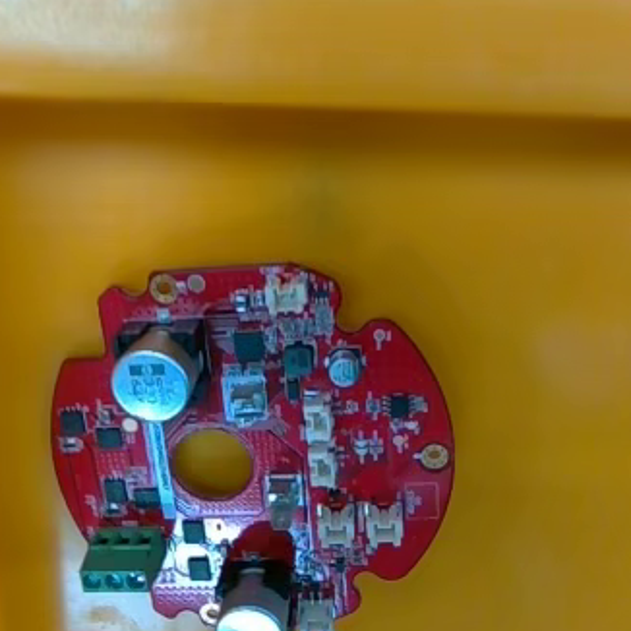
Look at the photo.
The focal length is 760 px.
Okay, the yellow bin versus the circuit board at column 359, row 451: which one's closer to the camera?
The yellow bin.
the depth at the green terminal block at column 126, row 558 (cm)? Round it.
Approximately 17 cm.
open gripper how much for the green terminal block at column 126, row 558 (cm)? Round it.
Approximately 2 cm.
